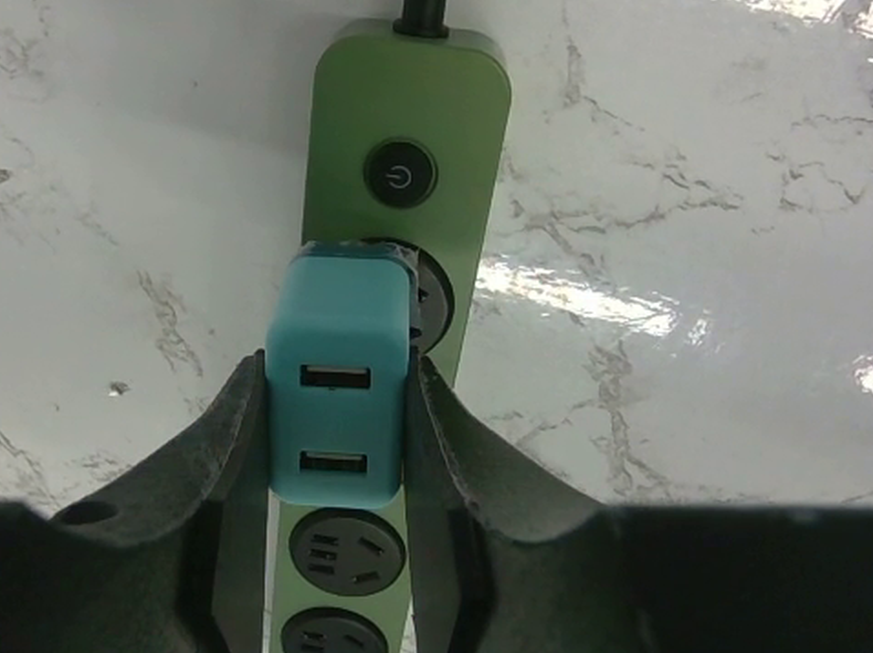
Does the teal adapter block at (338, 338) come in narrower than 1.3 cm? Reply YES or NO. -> NO
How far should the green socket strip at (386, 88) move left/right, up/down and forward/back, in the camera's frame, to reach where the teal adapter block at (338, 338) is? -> 1.0 cm to the left, 5.3 cm down and 3.5 cm back
